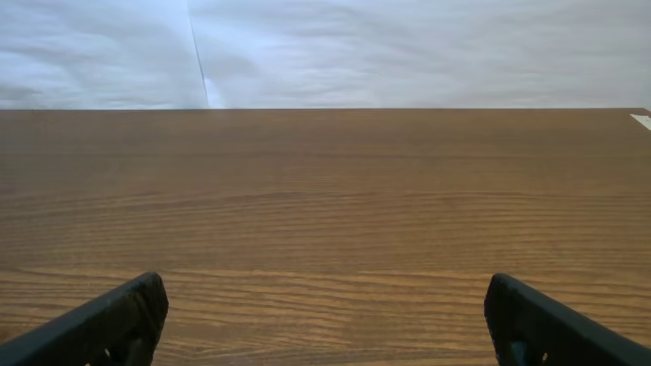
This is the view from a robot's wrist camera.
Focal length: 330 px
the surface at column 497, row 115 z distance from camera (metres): 0.591
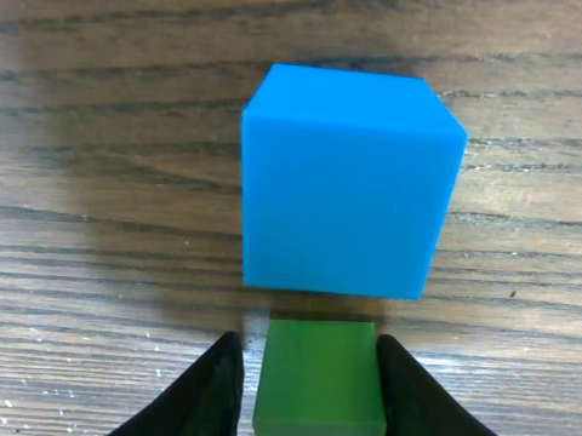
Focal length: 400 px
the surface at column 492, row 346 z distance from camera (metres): 0.098
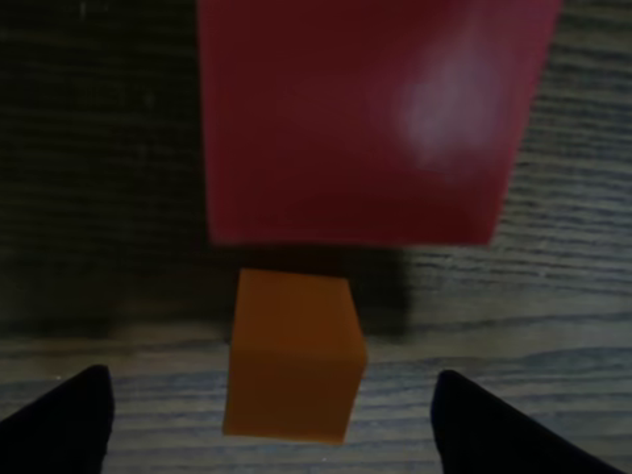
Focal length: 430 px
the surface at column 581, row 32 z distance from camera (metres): 0.083
